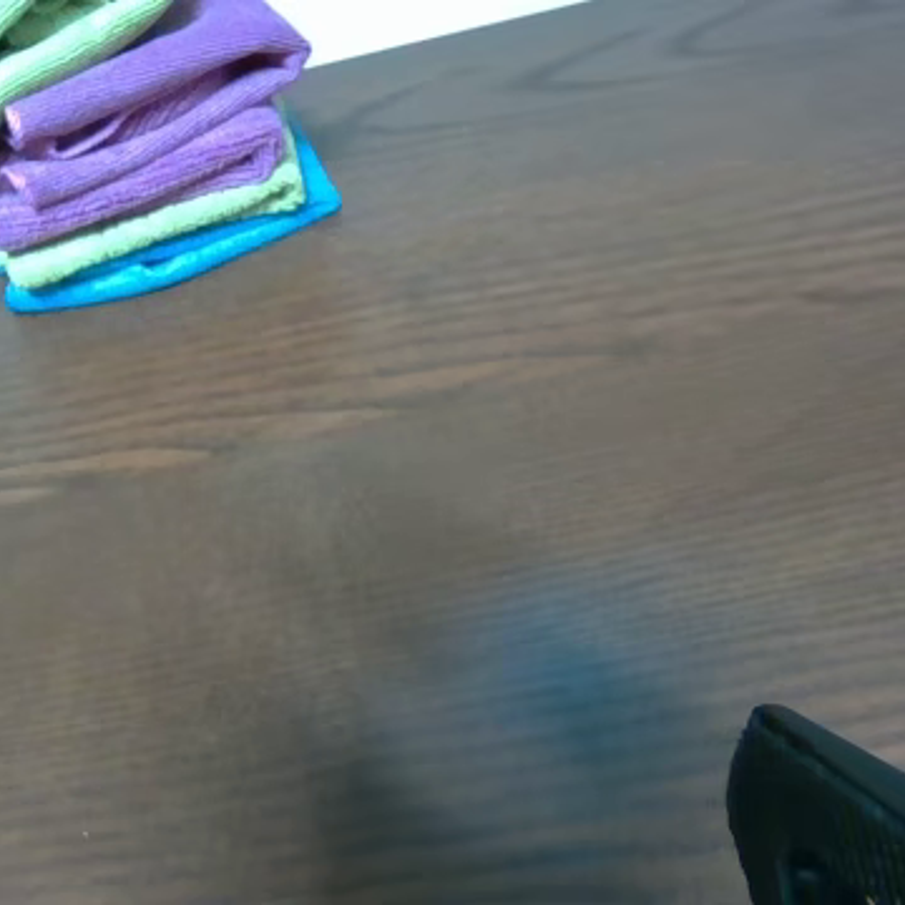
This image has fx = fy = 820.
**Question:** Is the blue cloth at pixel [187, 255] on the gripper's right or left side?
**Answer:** left

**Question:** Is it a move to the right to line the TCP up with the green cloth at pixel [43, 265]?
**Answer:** no

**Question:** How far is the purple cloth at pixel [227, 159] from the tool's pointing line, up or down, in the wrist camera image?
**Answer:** 29 mm up

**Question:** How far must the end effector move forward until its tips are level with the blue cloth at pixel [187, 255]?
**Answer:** 331 mm

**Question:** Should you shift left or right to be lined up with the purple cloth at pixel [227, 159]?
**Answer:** left

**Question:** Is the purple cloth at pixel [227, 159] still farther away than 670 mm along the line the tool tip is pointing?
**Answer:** no

